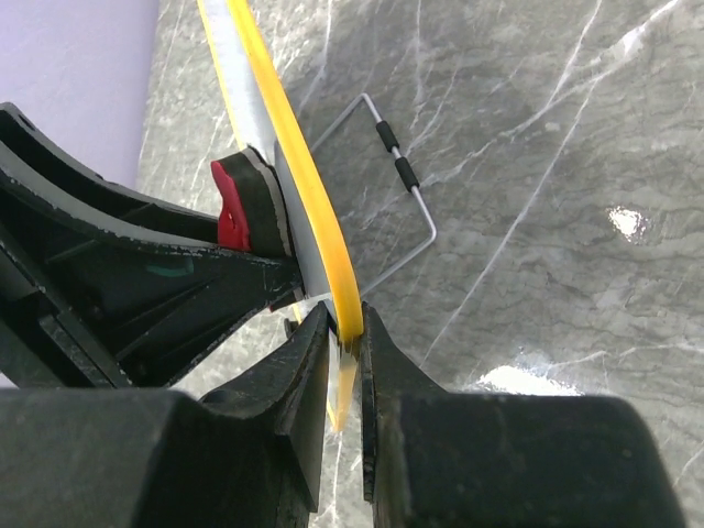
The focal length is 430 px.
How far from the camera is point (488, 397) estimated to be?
0.112 ft

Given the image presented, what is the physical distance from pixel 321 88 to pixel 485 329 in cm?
27.3

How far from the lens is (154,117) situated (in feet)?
2.31

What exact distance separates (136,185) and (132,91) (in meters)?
0.16

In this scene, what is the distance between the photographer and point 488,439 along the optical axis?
0.104 ft

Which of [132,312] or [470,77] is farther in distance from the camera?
[470,77]

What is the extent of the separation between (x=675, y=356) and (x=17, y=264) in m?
0.27

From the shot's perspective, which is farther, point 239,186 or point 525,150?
point 525,150

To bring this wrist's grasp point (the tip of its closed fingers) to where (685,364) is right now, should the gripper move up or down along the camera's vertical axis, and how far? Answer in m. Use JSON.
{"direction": "down", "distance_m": 0.032}

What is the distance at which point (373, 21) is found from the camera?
0.37 meters

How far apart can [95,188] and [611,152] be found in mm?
254

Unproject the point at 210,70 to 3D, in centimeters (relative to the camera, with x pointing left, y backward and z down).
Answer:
(20.0, -57.3, -25.5)

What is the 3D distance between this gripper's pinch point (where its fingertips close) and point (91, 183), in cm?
11.2

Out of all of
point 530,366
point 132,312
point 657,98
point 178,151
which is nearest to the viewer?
point 132,312

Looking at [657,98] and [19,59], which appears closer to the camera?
[657,98]

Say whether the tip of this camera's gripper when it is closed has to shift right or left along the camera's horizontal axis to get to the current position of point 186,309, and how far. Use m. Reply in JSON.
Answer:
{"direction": "left", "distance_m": 0.061}

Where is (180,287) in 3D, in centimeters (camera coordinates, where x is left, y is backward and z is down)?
(6.7, -16.0, 1.0)

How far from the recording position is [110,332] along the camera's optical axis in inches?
5.87

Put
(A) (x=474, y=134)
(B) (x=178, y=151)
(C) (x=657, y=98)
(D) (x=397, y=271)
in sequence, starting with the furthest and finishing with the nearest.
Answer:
(B) (x=178, y=151), (D) (x=397, y=271), (A) (x=474, y=134), (C) (x=657, y=98)

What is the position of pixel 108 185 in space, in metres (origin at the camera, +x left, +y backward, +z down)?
(0.103, -0.175, -0.031)

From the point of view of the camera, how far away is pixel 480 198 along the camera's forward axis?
29.1 cm

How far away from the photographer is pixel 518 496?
0.03 m

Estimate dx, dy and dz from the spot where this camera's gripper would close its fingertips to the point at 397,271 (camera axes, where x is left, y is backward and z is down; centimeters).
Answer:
(-3.4, -18.7, -1.1)

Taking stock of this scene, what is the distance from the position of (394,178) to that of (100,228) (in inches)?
9.59

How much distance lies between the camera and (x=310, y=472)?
9.9 cm

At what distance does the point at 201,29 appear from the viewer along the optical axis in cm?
59.7

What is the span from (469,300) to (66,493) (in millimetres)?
279
